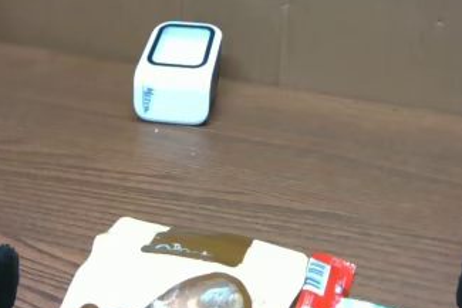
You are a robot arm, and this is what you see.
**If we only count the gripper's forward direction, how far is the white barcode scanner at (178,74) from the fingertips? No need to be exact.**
about 41 cm

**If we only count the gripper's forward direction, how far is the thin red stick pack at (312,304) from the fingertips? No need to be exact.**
about 15 cm

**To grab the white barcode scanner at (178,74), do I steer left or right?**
left

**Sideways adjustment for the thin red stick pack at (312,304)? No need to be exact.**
5 cm to the right

